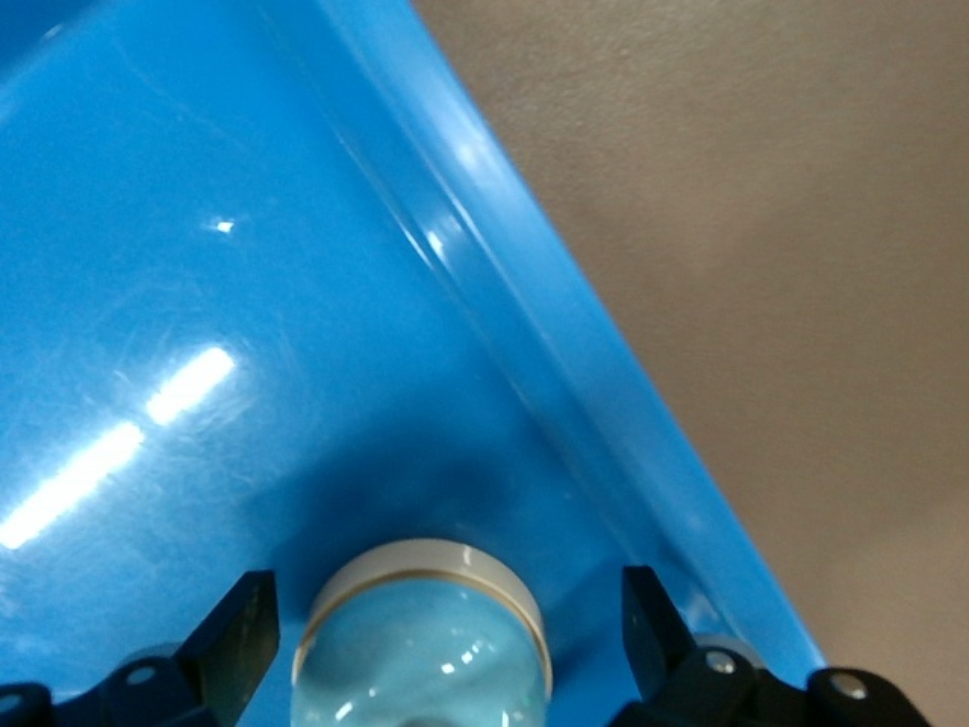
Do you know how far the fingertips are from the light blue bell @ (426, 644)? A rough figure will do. 3 cm
